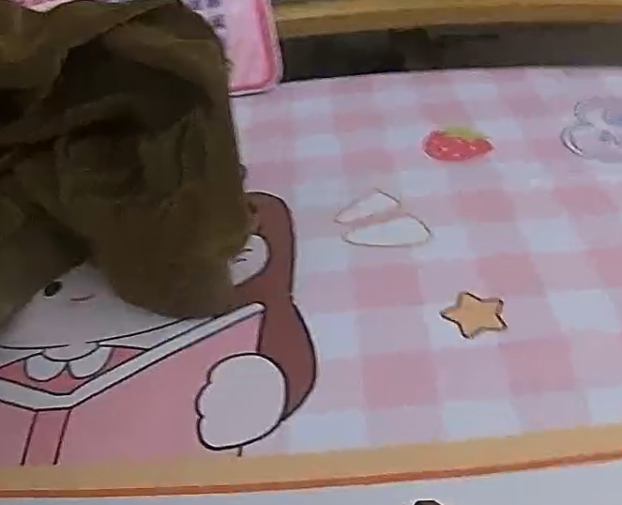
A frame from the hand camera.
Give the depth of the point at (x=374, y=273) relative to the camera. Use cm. 29.6
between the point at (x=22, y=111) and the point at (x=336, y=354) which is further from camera point at (x=22, y=111)
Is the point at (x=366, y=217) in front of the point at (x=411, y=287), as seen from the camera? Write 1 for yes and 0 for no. 0
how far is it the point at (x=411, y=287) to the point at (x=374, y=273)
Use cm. 1.8
